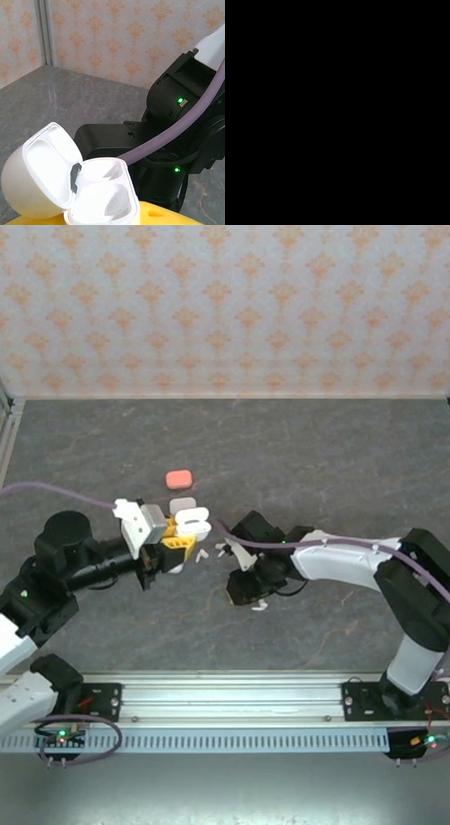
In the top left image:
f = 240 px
need distance the spot at (58,17) to the charging case @ (100,216)
Use cm. Digits only.
88
How far from the camera would you say the charging case @ (100,216) is, in cm? Digits only.
6
I'm trying to tell which is farther from the camera, the spot at (140,67) or the spot at (8,178).
spot at (140,67)
Does the spot at (58,17) lie beyond 70 centimeters of the camera? (yes/no)
Yes
Tell me the distance from the viewpoint to the spot at (83,86). Use cm. Digits only.
77
